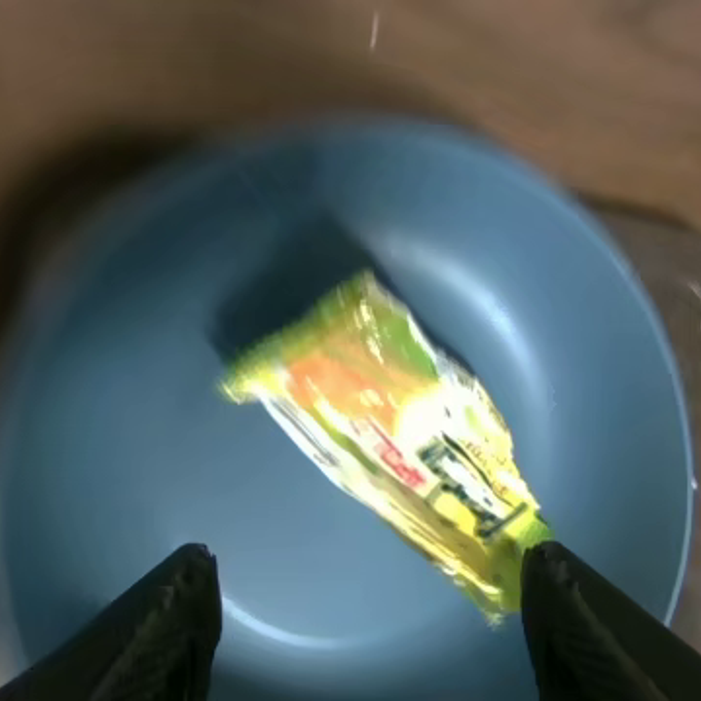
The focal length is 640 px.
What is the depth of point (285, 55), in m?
0.222
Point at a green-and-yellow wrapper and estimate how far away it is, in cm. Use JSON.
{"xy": [380, 405], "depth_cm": 20.2}
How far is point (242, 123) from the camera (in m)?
0.215
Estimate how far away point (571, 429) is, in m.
0.227
